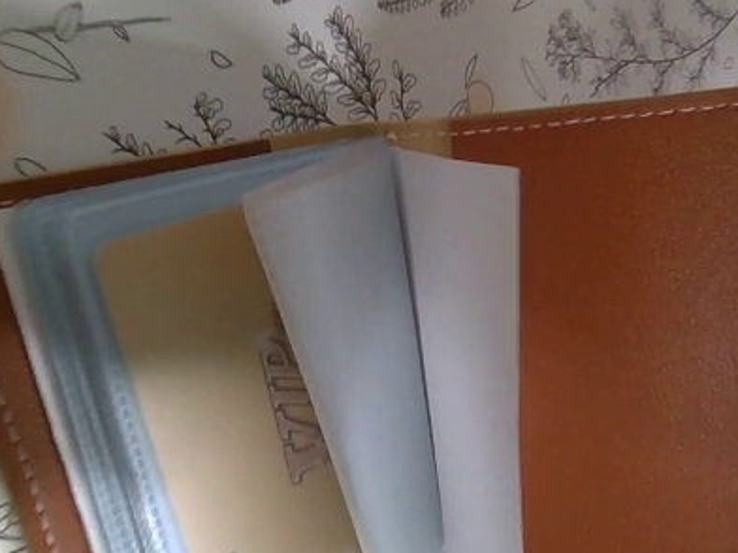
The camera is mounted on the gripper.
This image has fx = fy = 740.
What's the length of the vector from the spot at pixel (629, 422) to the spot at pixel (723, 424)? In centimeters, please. ~1.7 cm.
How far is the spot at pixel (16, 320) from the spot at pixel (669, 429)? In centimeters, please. ~11.3 cm.
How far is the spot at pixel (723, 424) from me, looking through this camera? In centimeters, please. ~13.0 cm.
